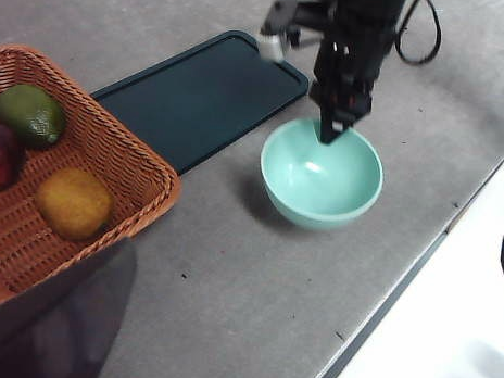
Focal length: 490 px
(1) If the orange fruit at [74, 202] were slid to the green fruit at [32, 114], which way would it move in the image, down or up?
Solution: Up.
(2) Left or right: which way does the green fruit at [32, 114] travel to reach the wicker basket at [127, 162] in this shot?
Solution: Right.
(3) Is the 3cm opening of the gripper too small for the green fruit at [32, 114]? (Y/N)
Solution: Y.
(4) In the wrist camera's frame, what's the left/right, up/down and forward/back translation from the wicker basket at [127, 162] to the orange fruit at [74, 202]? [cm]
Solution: Left by 2.8cm, down by 3.3cm, back by 5.1cm.
